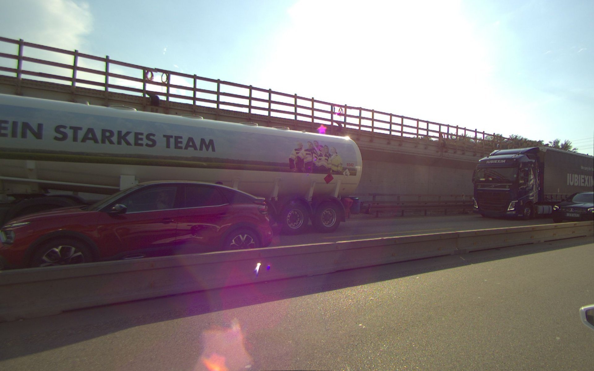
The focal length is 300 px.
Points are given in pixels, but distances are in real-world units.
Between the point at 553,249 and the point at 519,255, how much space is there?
1.72 meters

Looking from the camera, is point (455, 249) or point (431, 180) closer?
point (455, 249)

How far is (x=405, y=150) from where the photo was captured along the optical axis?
851 inches

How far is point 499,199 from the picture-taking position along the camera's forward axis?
55.6 ft

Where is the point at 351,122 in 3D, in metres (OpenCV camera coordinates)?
(3.22, -3.85, 18.85)

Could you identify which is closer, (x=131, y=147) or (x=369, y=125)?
(x=131, y=147)

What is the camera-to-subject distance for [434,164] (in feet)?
81.3

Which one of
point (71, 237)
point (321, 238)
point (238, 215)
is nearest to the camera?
point (71, 237)

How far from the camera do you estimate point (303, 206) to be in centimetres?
977

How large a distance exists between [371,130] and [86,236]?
1761 centimetres

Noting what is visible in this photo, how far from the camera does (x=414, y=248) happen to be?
6.68 meters

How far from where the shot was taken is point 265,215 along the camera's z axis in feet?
19.5

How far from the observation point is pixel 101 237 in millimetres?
4563

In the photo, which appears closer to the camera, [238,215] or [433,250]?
[238,215]

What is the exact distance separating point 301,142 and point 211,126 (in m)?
2.89

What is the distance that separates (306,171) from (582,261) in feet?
23.2

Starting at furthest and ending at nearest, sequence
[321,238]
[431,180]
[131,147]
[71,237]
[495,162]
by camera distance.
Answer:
1. [431,180]
2. [495,162]
3. [321,238]
4. [131,147]
5. [71,237]

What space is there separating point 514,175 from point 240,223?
17.4m

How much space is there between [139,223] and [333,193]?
731 centimetres

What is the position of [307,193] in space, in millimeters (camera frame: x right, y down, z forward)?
(299, 201, 10631)

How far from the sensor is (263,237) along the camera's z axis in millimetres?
5960

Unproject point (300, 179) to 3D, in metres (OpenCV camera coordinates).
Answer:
(0.03, -0.27, 9.90)

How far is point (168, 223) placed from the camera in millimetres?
4995
